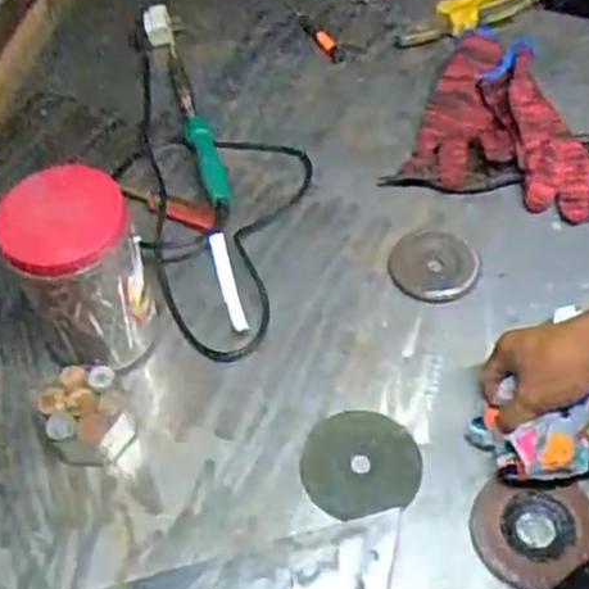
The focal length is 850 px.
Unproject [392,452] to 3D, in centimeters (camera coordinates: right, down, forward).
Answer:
(8.1, 13.2, 71.3)

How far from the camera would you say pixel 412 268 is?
81.8cm

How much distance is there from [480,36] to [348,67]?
154 mm

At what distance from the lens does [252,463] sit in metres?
0.714

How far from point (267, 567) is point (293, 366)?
0.213 meters

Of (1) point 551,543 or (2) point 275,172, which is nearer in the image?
(1) point 551,543

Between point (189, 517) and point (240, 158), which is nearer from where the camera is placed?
point (189, 517)

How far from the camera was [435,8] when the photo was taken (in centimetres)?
101.1

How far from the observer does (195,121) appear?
912 millimetres

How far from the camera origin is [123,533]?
0.676 m

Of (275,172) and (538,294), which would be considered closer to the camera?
(538,294)

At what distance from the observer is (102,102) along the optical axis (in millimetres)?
1014

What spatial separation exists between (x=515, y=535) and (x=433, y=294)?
0.236m

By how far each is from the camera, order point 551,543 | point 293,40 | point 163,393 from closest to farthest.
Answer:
point 551,543, point 163,393, point 293,40

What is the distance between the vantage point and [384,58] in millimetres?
1014

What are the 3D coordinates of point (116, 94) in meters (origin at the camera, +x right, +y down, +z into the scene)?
(-0.211, -0.236, 1.003)

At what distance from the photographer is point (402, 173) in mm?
886

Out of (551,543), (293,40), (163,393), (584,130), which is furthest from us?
(293,40)

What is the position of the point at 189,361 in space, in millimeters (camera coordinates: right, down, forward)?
(-95, 60, 770)

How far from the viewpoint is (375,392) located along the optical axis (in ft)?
2.445

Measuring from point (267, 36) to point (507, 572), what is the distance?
0.681 m

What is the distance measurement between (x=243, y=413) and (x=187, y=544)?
122mm

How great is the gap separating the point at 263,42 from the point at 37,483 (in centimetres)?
59.2
